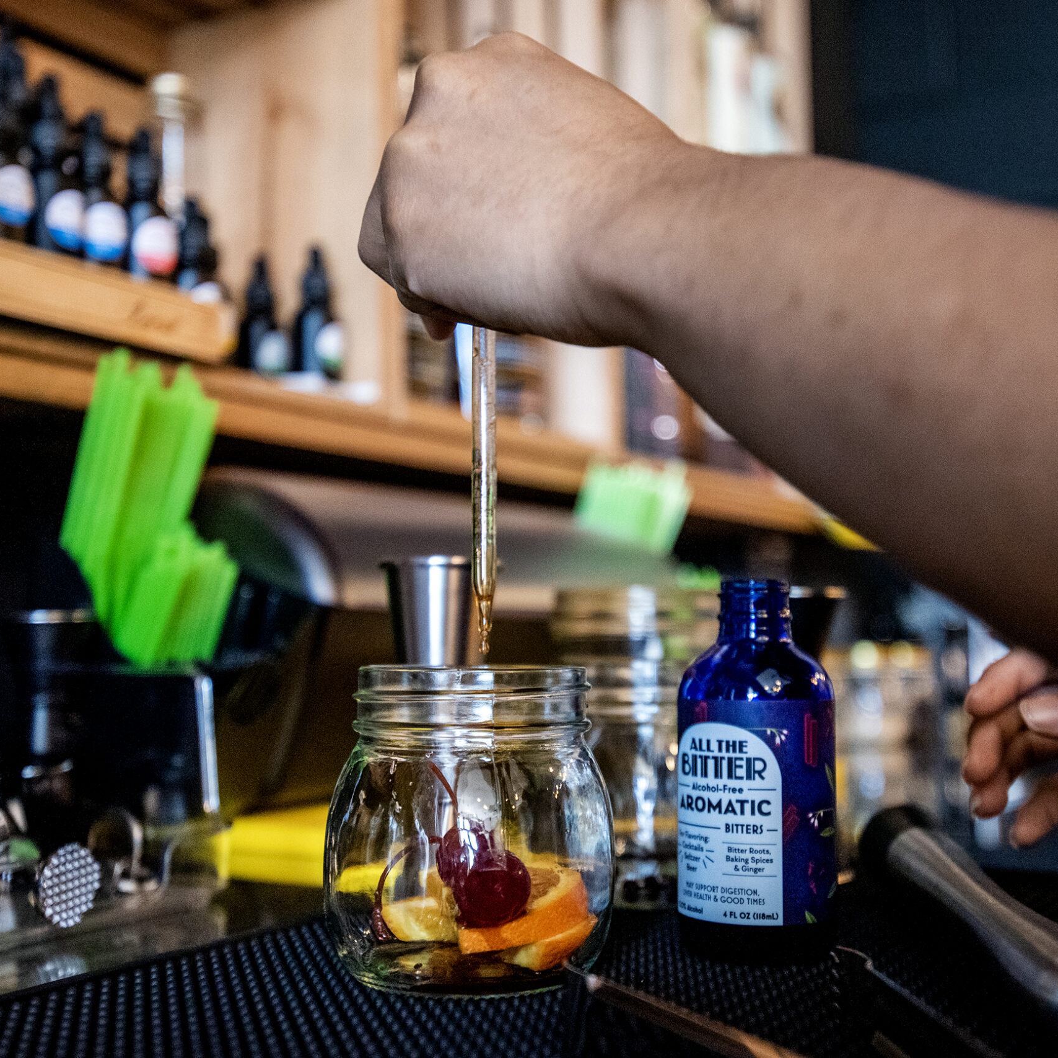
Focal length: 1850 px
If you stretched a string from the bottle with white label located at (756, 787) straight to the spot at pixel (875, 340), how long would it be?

Around 19.3 centimetres.

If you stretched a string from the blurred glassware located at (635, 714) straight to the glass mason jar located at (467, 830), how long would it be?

Around 15.4 centimetres.

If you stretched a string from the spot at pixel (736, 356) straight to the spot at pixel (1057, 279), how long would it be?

Around 7.0 centimetres.

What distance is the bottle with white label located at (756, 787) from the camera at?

Its depth is about 55.3 centimetres.

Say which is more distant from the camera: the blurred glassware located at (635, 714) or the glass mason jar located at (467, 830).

Farther: the blurred glassware

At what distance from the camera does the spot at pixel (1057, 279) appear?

Maybe 39.3 centimetres.

